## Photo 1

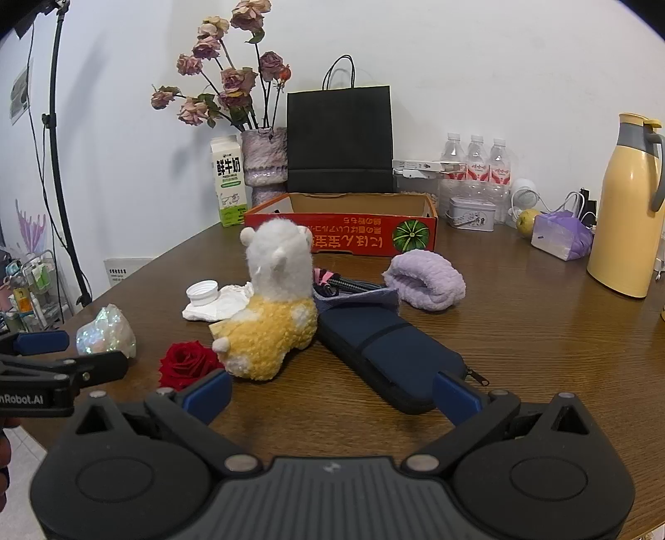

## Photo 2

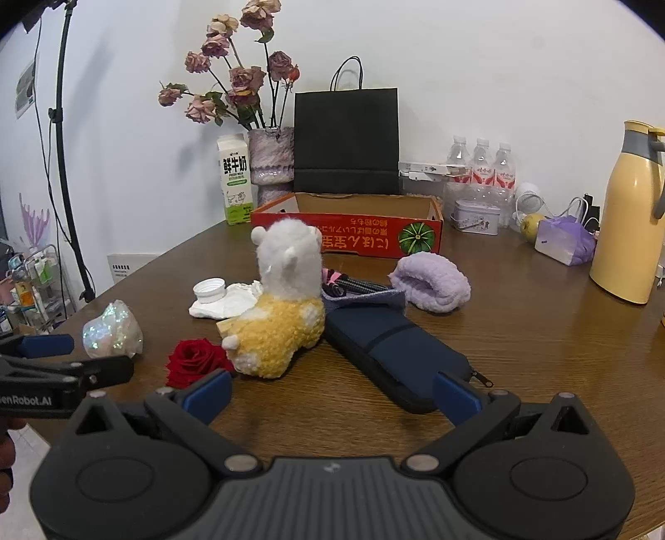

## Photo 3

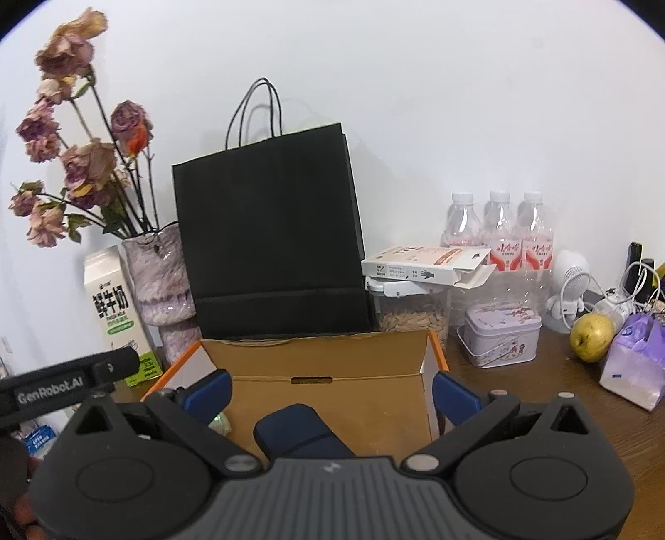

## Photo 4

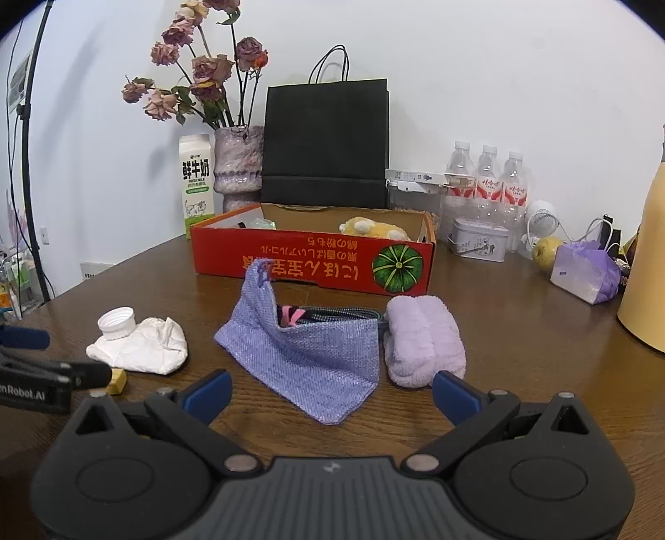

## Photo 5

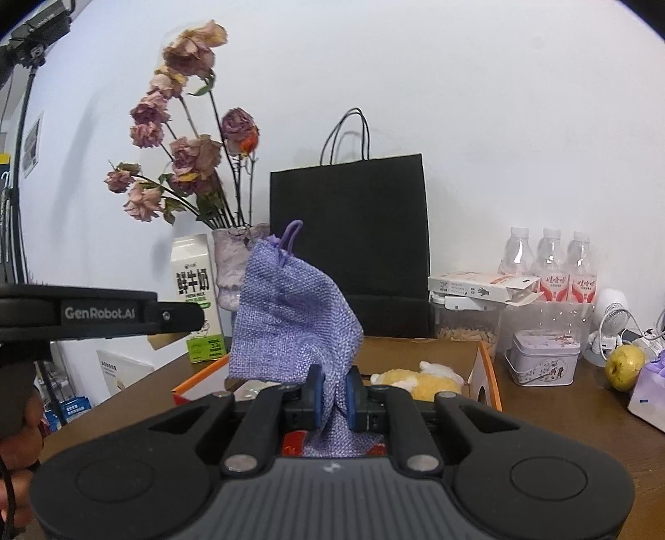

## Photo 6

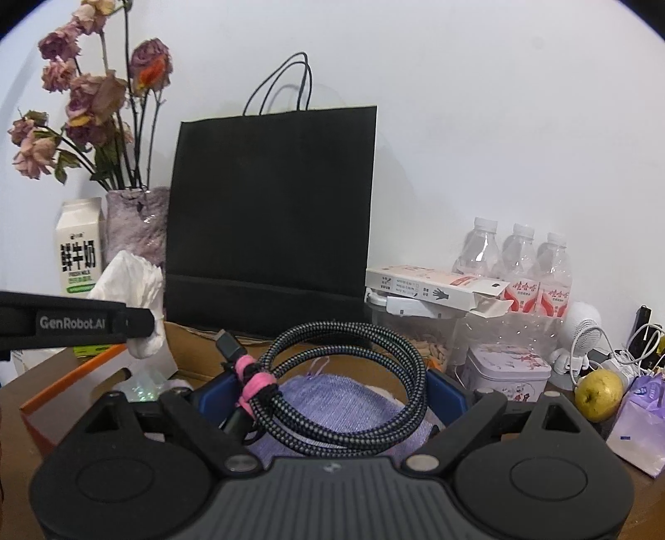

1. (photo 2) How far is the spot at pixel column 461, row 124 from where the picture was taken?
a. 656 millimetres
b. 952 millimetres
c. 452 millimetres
a
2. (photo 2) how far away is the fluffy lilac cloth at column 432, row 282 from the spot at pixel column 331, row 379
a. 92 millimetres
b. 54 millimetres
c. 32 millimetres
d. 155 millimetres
d
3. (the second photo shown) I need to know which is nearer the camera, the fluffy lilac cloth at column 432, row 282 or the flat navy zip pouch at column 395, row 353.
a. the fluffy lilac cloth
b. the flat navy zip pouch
b
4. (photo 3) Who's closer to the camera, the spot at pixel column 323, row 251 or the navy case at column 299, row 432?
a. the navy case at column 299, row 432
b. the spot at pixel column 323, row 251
a
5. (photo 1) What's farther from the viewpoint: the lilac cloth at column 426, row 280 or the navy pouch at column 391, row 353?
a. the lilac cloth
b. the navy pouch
a
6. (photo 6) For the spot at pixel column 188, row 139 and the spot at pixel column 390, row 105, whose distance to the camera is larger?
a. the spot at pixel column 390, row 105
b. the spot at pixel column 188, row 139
a
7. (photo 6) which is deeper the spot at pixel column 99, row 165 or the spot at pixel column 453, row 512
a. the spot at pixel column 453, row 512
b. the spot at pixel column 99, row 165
b
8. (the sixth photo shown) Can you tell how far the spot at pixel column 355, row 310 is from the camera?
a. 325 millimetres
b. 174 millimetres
a
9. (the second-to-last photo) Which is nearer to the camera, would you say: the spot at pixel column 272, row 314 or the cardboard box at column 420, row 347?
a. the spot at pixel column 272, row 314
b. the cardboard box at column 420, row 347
a
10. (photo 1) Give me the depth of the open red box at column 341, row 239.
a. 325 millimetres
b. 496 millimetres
b
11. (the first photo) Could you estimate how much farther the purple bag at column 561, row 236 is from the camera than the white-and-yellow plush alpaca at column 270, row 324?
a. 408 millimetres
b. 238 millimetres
b
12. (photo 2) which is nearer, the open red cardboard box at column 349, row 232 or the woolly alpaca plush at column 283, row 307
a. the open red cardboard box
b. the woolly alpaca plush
b
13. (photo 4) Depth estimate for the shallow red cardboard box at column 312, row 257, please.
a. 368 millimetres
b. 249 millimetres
a
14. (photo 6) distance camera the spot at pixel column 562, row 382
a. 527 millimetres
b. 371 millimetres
b
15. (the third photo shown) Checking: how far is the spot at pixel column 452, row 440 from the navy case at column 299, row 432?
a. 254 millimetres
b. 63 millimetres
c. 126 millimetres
a
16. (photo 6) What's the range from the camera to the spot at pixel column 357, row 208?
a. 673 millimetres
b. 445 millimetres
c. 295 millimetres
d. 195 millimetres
c
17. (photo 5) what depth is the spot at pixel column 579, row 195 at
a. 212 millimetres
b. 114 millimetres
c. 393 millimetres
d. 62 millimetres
c
